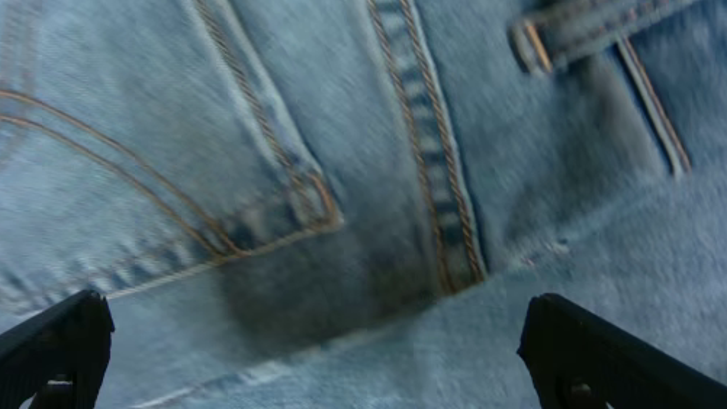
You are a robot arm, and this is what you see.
Quick one: in the hand's frame, is the denim at pixel <325, 116> up or down from the tool line, and how far, in cm? Answer: up: 2.8 cm
Quick one: lateral offset from the jaws to the denim at pixel <325, 116>, in cm? Answer: right: 0.2 cm
is the back pocket at pixel <99, 164> left of the jaws Answer: yes
